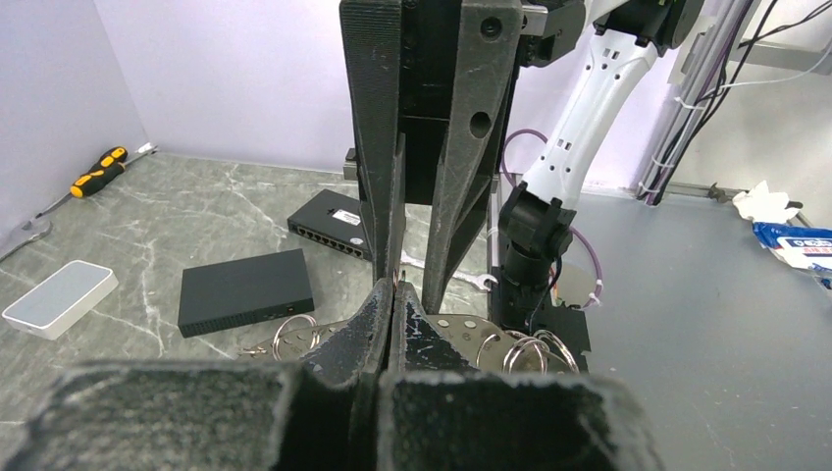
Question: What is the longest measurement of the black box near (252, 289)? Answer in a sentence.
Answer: Based on the photo, the length of the black box near (252, 289) is estimated at 15.8 centimeters.

